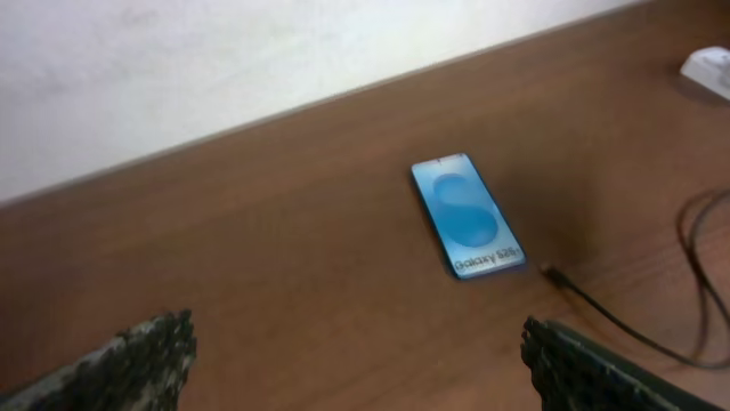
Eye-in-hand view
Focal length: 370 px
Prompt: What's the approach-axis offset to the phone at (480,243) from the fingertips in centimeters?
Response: About 25.6 centimetres.

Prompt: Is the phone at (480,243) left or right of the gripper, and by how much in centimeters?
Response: 11.9 centimetres to the right to line up with the phone at (480,243).

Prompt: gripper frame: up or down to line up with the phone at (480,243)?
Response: For pointing at the phone at (480,243), the required vertical shift in the end effector's frame is down.

